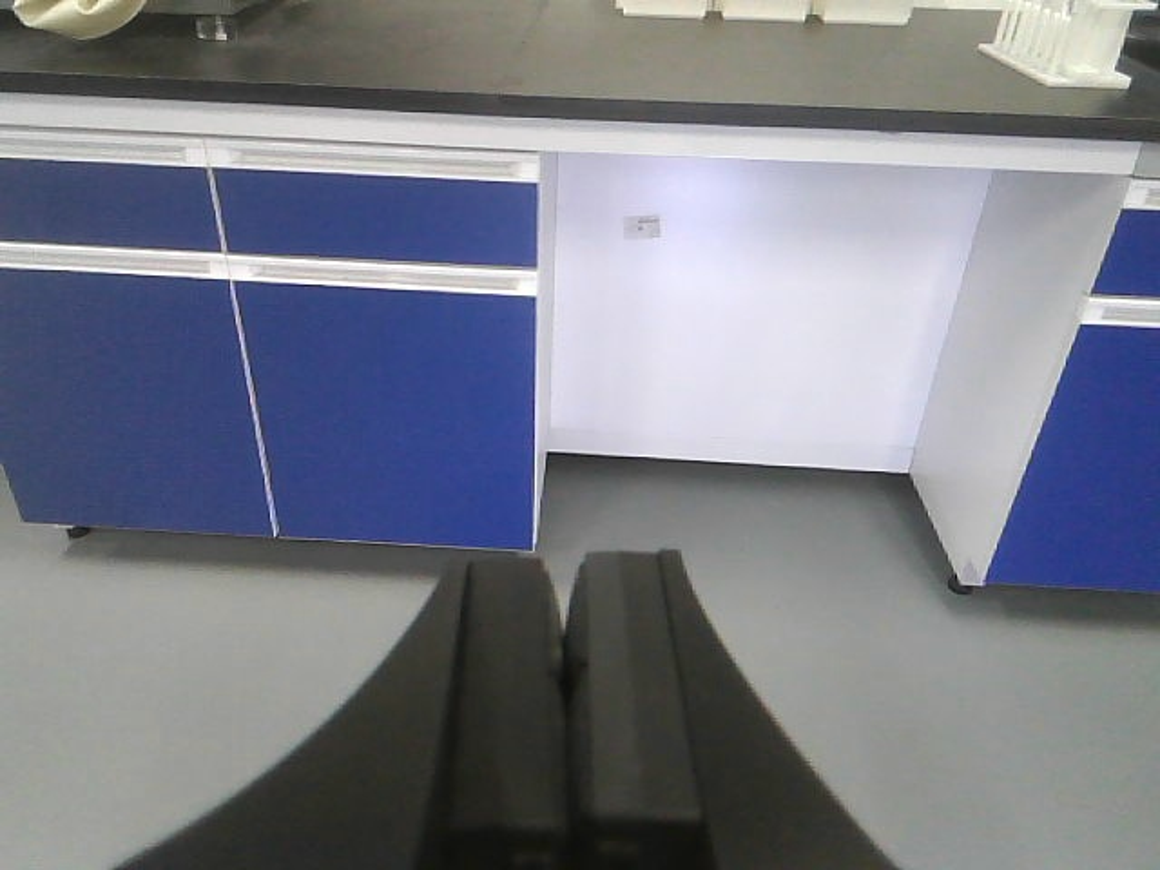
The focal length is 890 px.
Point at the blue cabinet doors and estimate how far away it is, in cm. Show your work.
Location: (390, 408)
Endpoints: (256, 410), (533, 422)
Size in pixels = sqrt((533 - 256)^2 + (422 - 410)^2) = 277 px
Physical size ≈ 38.0 cm
Distance from the camera = focal length * physical size / size in pixels = 890 * 38.0 / 277 = 122.1 cm
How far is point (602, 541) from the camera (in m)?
1.449
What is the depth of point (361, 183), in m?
1.058
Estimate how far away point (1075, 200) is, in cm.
110.3
